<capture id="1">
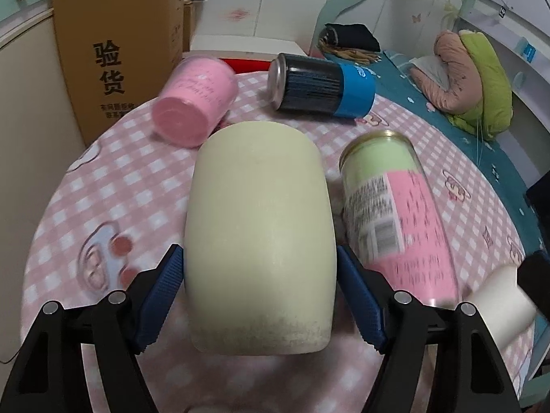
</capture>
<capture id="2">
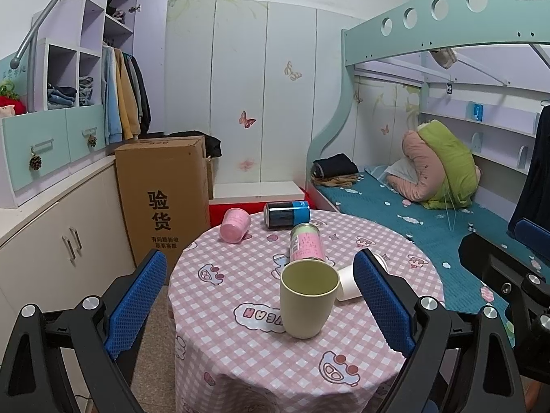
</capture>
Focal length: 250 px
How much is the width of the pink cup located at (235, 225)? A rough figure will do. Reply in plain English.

Maybe 6 centimetres.

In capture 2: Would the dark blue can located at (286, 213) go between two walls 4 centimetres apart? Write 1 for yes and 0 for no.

0

